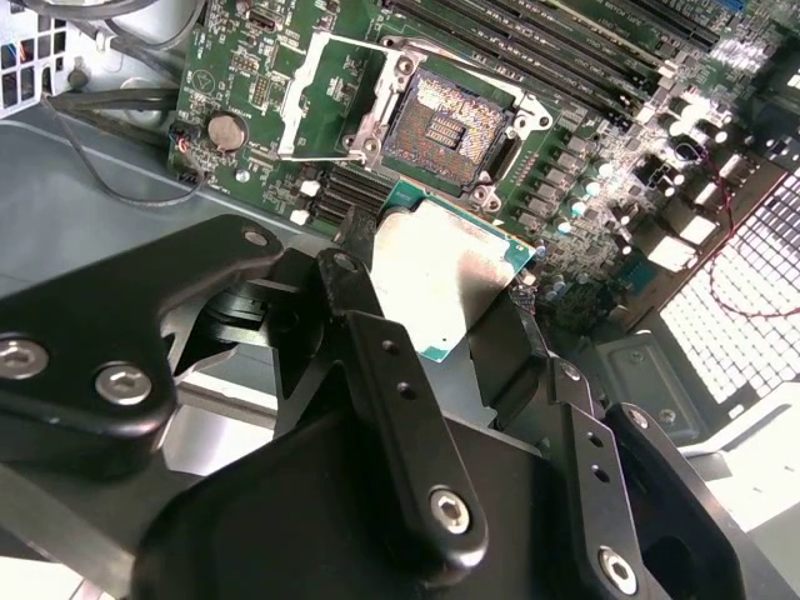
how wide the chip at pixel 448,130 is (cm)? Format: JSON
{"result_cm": 5.9}

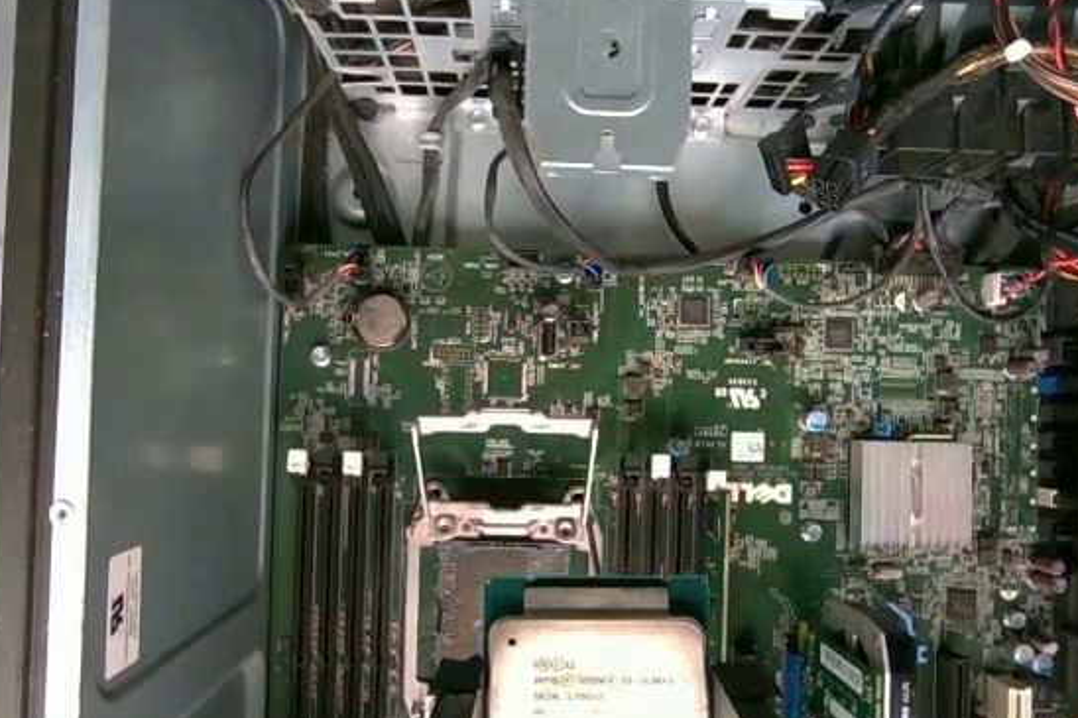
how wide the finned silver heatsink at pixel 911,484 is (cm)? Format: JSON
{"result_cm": 4.6}

